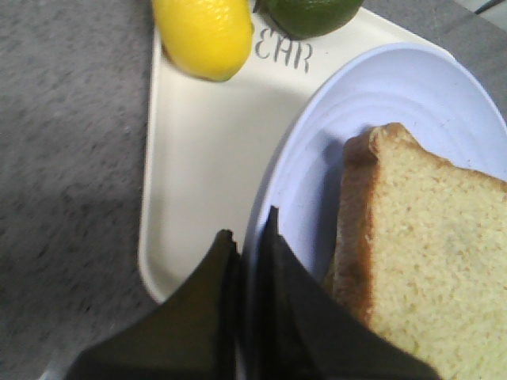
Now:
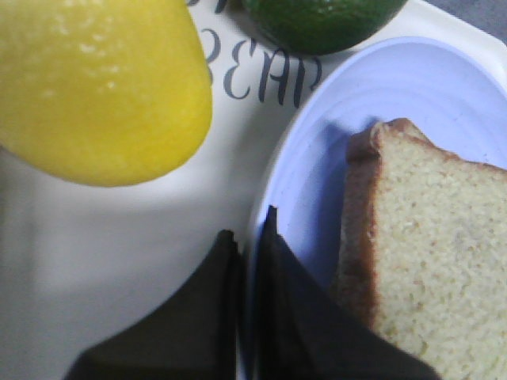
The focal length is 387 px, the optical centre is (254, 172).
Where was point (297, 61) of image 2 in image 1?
[297, 43]
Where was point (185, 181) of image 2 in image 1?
[234, 93]
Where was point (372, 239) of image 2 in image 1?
moved
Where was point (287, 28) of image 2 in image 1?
[291, 19]
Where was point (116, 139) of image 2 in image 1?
[216, 45]
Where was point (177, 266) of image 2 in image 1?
[229, 132]
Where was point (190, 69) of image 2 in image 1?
[246, 21]
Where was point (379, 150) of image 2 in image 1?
moved
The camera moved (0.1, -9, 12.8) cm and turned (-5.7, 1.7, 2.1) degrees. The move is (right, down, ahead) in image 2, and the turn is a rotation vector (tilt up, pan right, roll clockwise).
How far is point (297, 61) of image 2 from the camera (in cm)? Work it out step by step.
In image 1: (297, 43)
Lens distortion: small
Without the rotation = (297, 43) rotated by (5.7, -1.7, -2.1) degrees = (281, -2)
Parallax in y = -2 - 61 = -63 px
Pixels from centre = -2 - 172 = -174 px
Depth = (focal length · move down - pixels from centre · move ahead) / parallax = (387 · (-9) - (-174) · 12.8) / (-63) = (-3483 - (-2227.2)) / (-63) = -1255.8 / (-63) = 19.9 cm
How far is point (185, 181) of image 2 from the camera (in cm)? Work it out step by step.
In image 1: (234, 93)
Lens distortion: small
Without the rotation = (234, 93) rotated by (5.7, -1.7, -2.1) degrees = (218, 53)
Parallax in y = 53 - 181 = -128 px
Pixels from centre = 53 - 172 = -119 px
Depth = (focal length · move down - pixels from centre · move ahead) / parallax = (387 · (-9) - (-119) · 12.8) / (-128) = (-3483 - (-1523.2)) / (-128) = -1959.8 / (-128) = 15.3 cm
